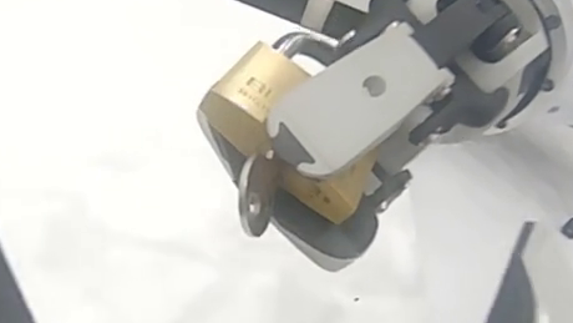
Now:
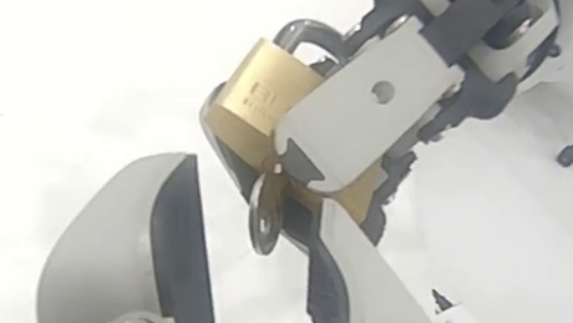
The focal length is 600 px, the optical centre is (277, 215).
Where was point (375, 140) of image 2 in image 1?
[365, 130]
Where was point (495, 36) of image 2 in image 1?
[484, 45]
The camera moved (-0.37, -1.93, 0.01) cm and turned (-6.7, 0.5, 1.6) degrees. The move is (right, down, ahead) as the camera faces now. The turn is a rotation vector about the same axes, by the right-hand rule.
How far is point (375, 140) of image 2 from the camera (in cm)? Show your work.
Same point in image 1: (365, 130)
Lens distortion: small
Without the rotation = (365, 130) rotated by (6.7, -0.5, -1.6) degrees = (358, 55)
Parallax in y = 55 - 140 = -85 px
Pixels from centre = 55 - 215 = -160 px
Depth = (focal length * move down - pixels from centre * move ahead) / parallax = (600 * (-1.93) - (-160) * 0.01) / (-85) = (-1158 - (-1.6)) / (-85) = -1156.4 / (-85) = 13.6 cm
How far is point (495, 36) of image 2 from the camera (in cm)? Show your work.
Same point in image 1: (484, 45)
Lens distortion: small
Without the rotation = (484, 45) rotated by (6.7, -0.5, -1.6) degrees = (481, -39)
Parallax in y = -39 - 36 = -75 px
Pixels from centre = -39 - 215 = -254 px
Depth = (focal length * move down - pixels from centre * move ahead) / parallax = (600 * (-1.93) - (-254) * 0.01) / (-75) = (-1158 - (-2.54)) / (-75) = -1155.46 / (-75) = 15.4 cm
